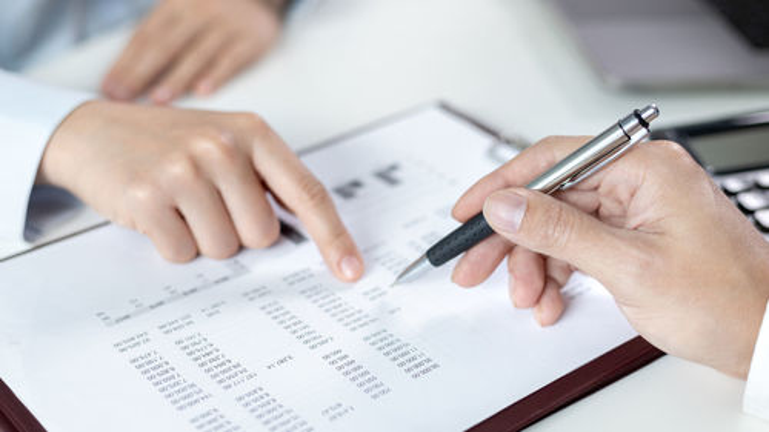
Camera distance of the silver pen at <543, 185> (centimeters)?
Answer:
50.9 cm
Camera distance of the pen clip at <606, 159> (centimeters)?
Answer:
50.2 cm
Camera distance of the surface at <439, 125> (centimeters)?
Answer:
65.5 cm
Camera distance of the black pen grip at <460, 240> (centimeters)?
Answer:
52.1 cm
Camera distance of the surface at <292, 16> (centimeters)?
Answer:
77.3 cm
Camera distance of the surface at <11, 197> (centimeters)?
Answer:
57.2 cm
